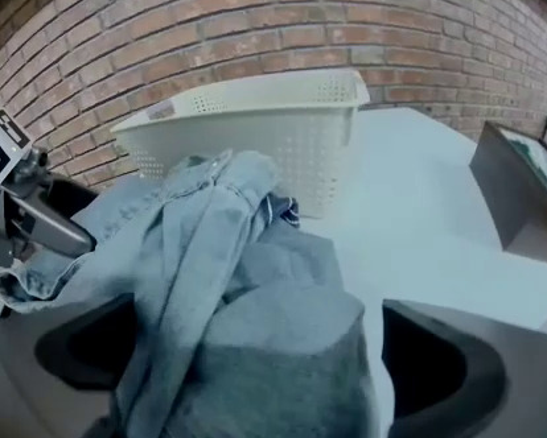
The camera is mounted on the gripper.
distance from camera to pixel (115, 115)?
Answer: 418 millimetres.
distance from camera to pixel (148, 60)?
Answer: 349 millimetres.
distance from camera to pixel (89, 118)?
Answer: 396 millimetres.
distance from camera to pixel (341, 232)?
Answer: 225 millimetres.
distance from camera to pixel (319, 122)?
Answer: 149 millimetres.
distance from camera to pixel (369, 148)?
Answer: 357 millimetres.
